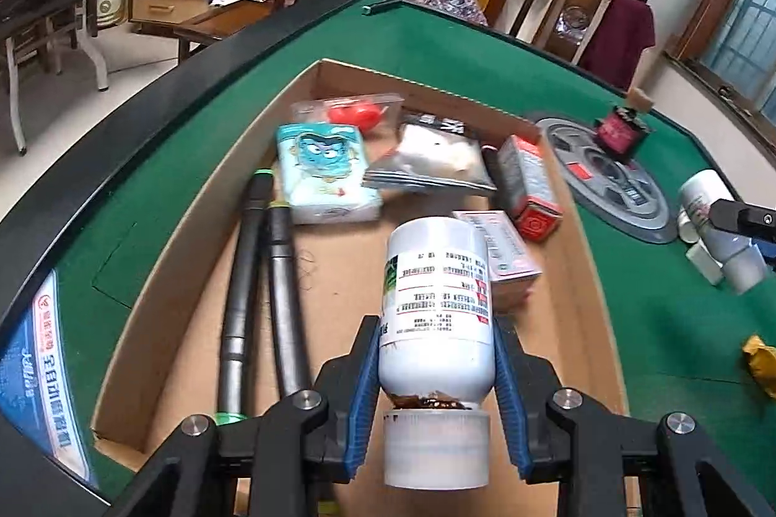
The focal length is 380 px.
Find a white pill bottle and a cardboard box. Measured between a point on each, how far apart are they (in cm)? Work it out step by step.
White pill bottle: pixel (436, 329), depth ≈ 9.8 cm
Cardboard box: pixel (161, 376), depth ≈ 11.8 cm
Difference across the image ≈ 11.9 cm
Depth difference = 11.8 − 9.8 = 2.0 cm
Straight-line distance = √(difference across the image² + depth difference²) = √(11.9² + 2.0²) = 12.1 cm
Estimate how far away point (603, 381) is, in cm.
16.5
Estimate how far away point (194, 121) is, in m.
0.237
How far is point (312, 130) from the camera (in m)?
0.227
